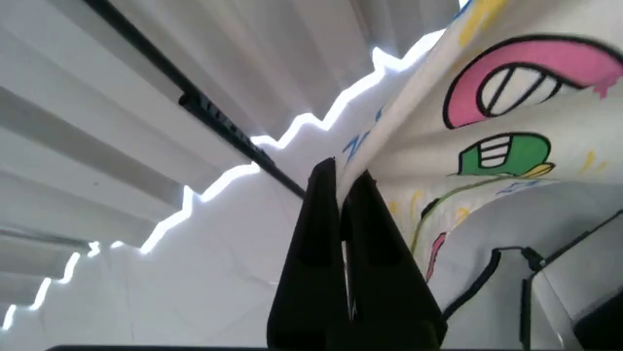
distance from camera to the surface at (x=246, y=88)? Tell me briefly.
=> Its depth is about 109.5 cm.
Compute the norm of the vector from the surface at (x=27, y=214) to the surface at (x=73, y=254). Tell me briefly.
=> Best guess: 38.7 cm.
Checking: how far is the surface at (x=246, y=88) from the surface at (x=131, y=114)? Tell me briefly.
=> That's roughly 37.5 cm.
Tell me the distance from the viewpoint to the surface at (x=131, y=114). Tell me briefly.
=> 97.5 cm, roughly.
